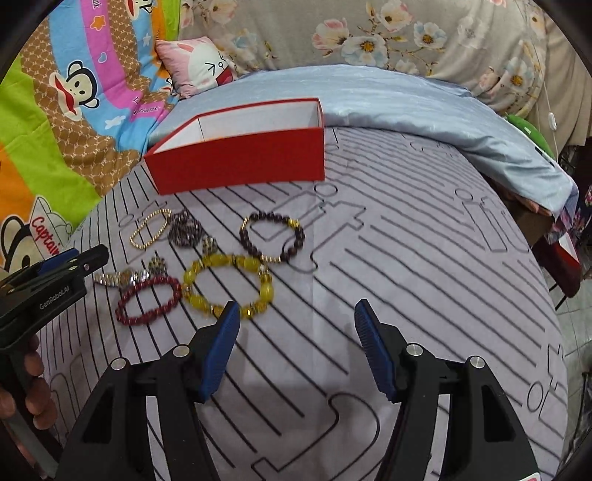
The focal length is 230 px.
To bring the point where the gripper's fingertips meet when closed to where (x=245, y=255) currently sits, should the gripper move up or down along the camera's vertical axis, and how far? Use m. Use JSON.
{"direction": "up", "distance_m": 0.031}

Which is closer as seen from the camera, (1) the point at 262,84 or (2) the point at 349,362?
(2) the point at 349,362

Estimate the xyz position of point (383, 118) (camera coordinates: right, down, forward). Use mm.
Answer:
(159, -240, 351)

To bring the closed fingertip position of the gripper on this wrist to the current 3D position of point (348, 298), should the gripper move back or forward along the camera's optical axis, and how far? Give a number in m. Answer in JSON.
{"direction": "forward", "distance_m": 0.030}

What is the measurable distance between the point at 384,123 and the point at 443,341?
1.243ft

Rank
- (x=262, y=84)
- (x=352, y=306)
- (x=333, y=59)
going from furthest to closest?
1. (x=333, y=59)
2. (x=262, y=84)
3. (x=352, y=306)

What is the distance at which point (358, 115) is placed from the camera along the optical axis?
1.172 feet

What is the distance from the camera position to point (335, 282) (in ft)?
0.554

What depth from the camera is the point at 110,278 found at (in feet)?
0.597

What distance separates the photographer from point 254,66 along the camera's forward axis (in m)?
0.898

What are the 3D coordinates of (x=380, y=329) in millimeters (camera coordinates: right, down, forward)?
(36, 34, 90)

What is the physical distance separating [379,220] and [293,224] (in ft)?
0.269

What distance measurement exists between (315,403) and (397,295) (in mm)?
94

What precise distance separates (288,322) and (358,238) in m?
0.095

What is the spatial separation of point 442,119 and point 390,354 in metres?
0.512

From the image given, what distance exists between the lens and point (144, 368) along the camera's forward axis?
64 mm

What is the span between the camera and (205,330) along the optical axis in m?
0.090

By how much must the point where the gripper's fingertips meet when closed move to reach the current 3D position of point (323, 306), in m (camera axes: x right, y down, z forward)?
(0.017, 0.004, 0.028)

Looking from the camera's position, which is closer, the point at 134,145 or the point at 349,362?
the point at 349,362

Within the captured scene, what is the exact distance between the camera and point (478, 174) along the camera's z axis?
0.887 feet

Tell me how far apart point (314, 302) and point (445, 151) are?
1.180ft

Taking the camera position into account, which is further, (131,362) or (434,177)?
(434,177)

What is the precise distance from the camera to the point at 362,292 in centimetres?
16.1

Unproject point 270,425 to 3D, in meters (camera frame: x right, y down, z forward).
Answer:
(-0.016, 0.104, 0.105)

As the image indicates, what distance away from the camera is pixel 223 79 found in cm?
83.9

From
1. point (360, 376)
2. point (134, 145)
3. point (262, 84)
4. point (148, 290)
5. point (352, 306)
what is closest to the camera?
point (360, 376)

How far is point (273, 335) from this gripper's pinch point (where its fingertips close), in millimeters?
32
